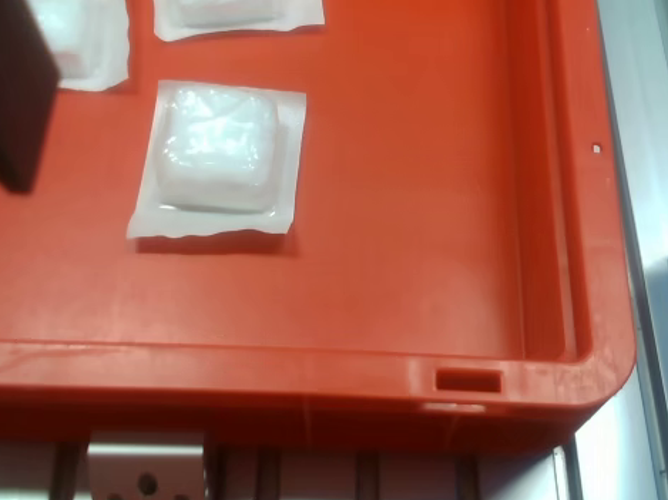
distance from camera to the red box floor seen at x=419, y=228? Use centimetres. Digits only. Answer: 39.2
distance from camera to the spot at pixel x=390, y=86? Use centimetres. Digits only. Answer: 42.5
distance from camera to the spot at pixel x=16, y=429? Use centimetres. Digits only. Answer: 33.7
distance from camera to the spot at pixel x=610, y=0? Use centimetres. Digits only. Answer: 45.2
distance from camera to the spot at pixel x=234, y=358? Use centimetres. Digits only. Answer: 28.7
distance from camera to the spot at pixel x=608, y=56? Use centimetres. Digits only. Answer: 43.6
